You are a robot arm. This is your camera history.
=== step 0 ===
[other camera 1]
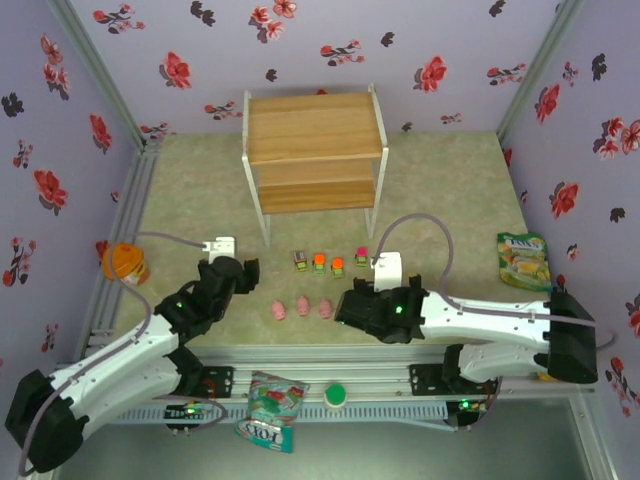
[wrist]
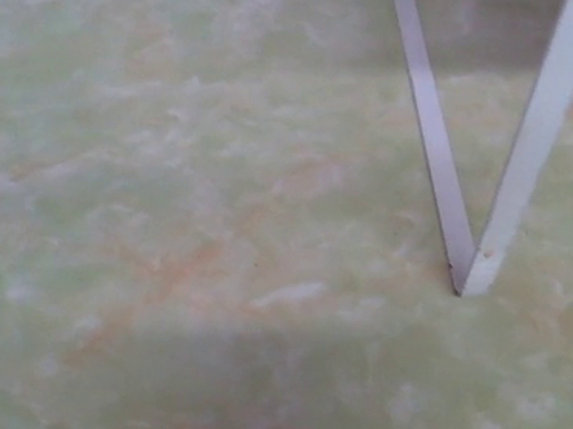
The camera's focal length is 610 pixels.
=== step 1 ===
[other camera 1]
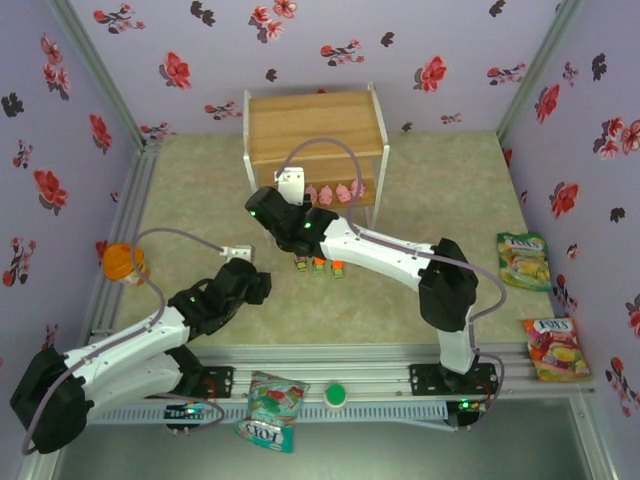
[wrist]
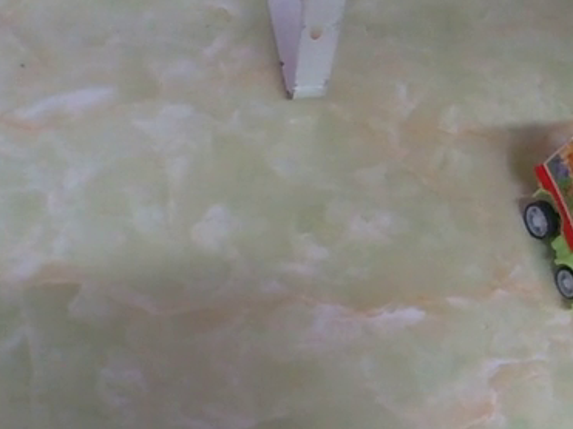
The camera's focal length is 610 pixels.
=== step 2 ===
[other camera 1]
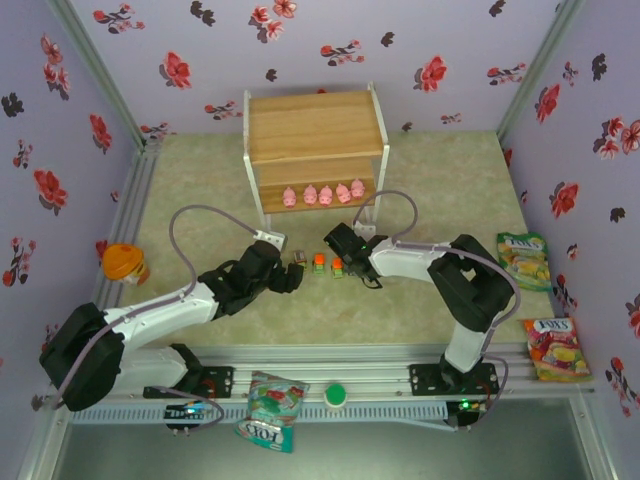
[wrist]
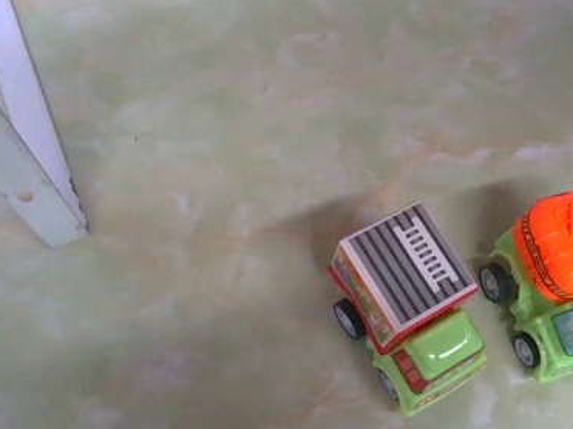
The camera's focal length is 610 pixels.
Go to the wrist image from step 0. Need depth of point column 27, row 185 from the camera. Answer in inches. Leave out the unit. 11.0
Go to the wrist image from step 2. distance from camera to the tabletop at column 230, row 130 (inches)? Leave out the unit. 8.3
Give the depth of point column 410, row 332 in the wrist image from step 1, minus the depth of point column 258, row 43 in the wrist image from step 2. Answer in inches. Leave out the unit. -1.8
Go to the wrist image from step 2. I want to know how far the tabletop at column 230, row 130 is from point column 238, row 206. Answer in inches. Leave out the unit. 1.1
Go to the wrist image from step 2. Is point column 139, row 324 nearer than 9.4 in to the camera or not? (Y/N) Y
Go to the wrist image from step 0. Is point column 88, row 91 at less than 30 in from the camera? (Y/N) Y
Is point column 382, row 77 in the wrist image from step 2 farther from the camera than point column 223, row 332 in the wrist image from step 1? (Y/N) Y
